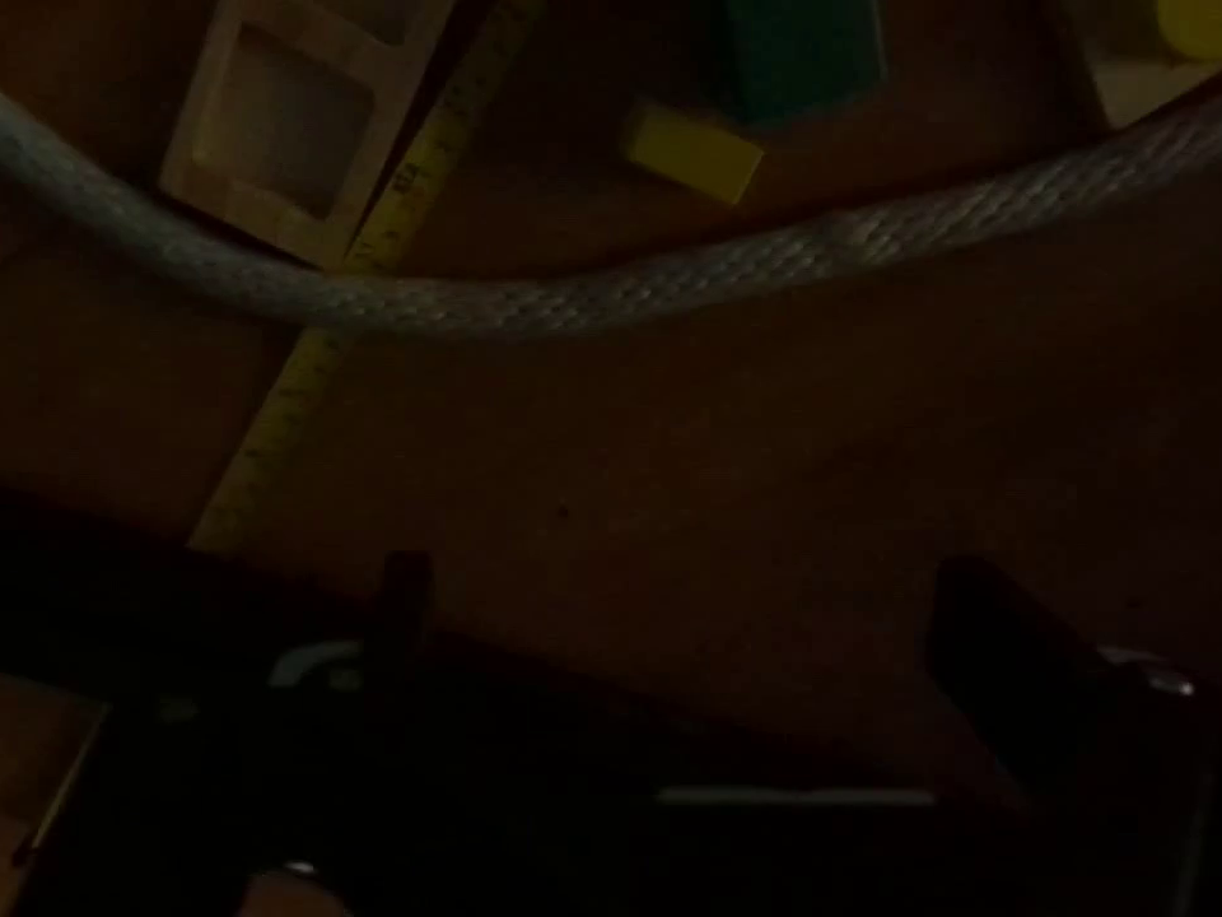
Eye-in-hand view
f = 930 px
1. Please estimate the real-world length of the yellow block, taking its longest visible dimension. Tell me briefly.
Roughly 0.036 m at its longest.
